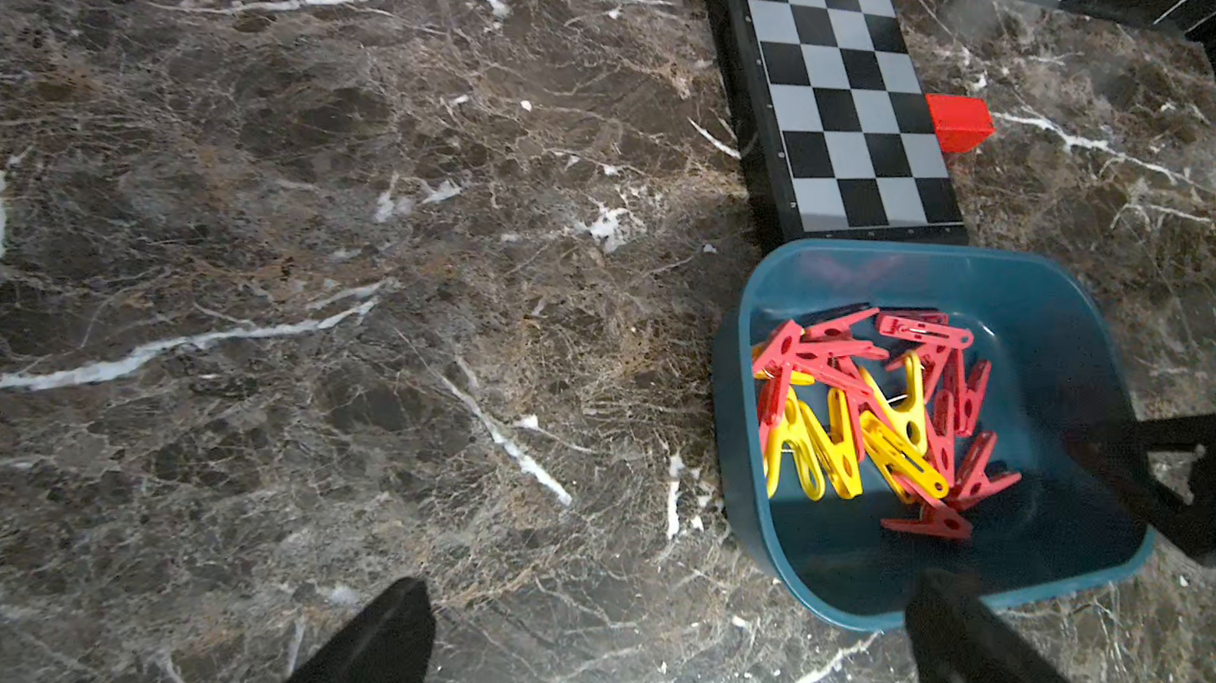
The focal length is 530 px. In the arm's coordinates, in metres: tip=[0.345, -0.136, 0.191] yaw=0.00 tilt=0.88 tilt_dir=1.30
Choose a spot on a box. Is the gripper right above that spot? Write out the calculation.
Box: pixel (1067, 371)
Where the gripper would land: (547, 548)
Offset right in the picture ≈ 0.308 m
Offset up in the picture ≈ 0.092 m
Picture right, in the arm's axes = (cos(yaw), sin(yaw)) = (cos(0.00), sin(0.00)) = (1.000, 0.000)
Picture up, in the arm's axes = (-sin(yaw), cos(yaw)) = (0.000, 1.000)
Move = offset right * picture right + offset up * picture up = 0.308 * (1.000, 0.000) + 0.092 * (0.000, 1.000) = (0.308, 0.092) m
Target = tip + move = (0.345, -0.136) + (0.308, 0.092) = (0.653, -0.044) m
Distance to move = sqrt(0.308^2 + 0.092^2) = 0.321 m
Lined up (within 0.02 m)? 0.321 >= 0.02, so no
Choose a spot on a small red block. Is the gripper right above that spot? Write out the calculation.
Small red block: pixel (959, 121)
Where the gripper would land: (547, 548)
Offset right in the picture ≈ 0.274 m
Offset up in the picture ≈ 0.267 m
Picture right, in the arm's axes = (cos(yaw), sin(yaw)) = (cos(0.00), sin(0.00)) = (1.000, 0.000)
Picture up, in the arm's axes = (-sin(yaw), cos(yaw)) = (0.000, 1.000)
Move = offset right * picture right + offset up * picture up = 0.274 * (1.000, 0.000) + 0.267 * (0.000, 1.000) = (0.274, 0.267) m
Target = tip + move = (0.345, -0.136) + (0.274, 0.267) = (0.619, 0.131) m
Distance to move = sqrt(0.274^2 + 0.267^2) = 0.383 m
Lined up (within 0.02 m)? 0.383 >= 0.02, so no
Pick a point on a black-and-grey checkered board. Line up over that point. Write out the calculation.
Black-and-grey checkered board: pixel (836, 57)
Where the gripper would land: (547, 548)
Offset right in the picture ≈ 0.170 m
Offset up in the picture ≈ 0.291 m
Picture right, in the arm's axes = (cos(yaw), sin(yaw)) = (cos(0.00), sin(0.00)) = (1.000, 0.000)
Picture up, in the arm's axes = (-sin(yaw), cos(yaw)) = (0.000, 1.000)
Move = offset right * picture right + offset up * picture up = 0.170 * (1.000, 0.000) + 0.291 * (0.000, 1.000) = (0.170, 0.291) m
Target = tip + move = (0.345, -0.136) + (0.170, 0.291) = (0.515, 0.155) m
Distance to move = sqrt(0.170^2 + 0.291^2) = 0.337 m
Lined up before the move (within 0.02 m)? 0.337 >= 0.02, so no
